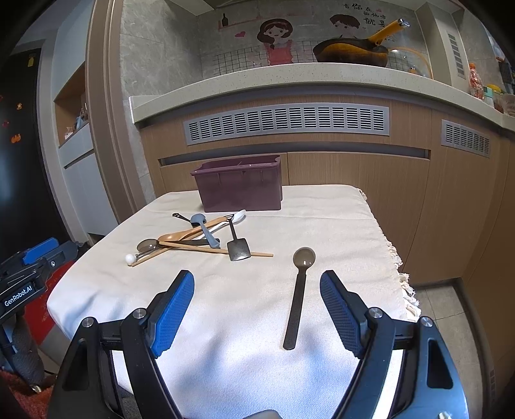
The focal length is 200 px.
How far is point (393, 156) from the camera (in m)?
0.429
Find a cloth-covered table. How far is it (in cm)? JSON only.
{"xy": [245, 322], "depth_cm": 19.5}
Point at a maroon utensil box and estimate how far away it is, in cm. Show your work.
Pixel: (240, 189)
Edges: (196, 185), (281, 182)
Span in the image = √((281 − 196)² + (185 − 182)²) = 85 px
Physical span ≈ 18.4 cm
Depth = focal length × physical span ÷ span in the image = 200 × 18.4 ÷ 85 = 43.3 cm
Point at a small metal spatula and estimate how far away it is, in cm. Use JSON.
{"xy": [238, 248], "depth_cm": 30.6}
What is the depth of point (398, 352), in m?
0.123
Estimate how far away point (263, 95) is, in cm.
44.9
